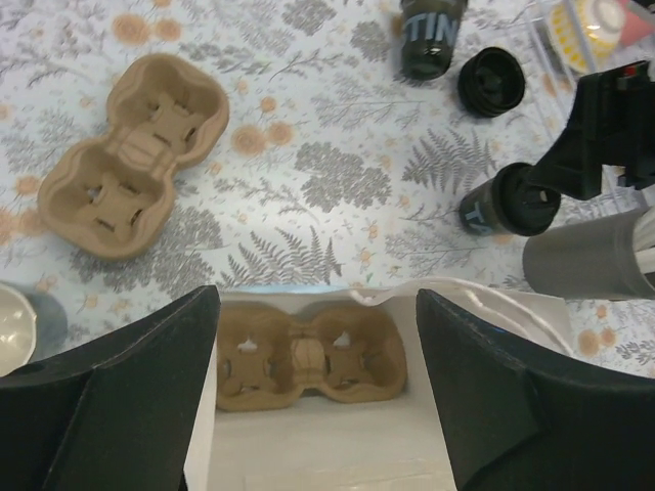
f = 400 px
[request] I'd like to know how much farther the uncovered cup at column 429, row 35 is than pixel column 304, row 370 from where the camera is.
A. 14 centimeters
B. 24 centimeters
C. 9 centimeters
D. 40 centimeters
[reply] C. 9 centimeters
[request] Which is closest to the camera between pixel column 35, row 128 and the loose black lid at column 491, row 81?
A. the loose black lid at column 491, row 81
B. pixel column 35, row 128
[reply] B. pixel column 35, row 128
[request] closer to camera: pixel column 194, row 337 or pixel column 565, row 165?
A. pixel column 565, row 165
B. pixel column 194, row 337
[reply] B. pixel column 194, row 337
[request] Distance from pixel column 392, row 339 to the loose black lid at column 491, row 81?
A. 18 centimeters
B. 39 centimeters
[reply] B. 39 centimeters
[request] How much distance lies between pixel column 194, row 337 and the uncovered cup at column 429, row 35, point to point?
A. 206 centimeters
B. 25 centimeters
C. 102 centimeters
D. 51 centimeters
[reply] D. 51 centimeters
[request] Estimate depth: pixel column 373, row 124.
A. 195 centimeters
B. 53 centimeters
C. 82 centimeters
D. 126 centimeters
[reply] B. 53 centimeters
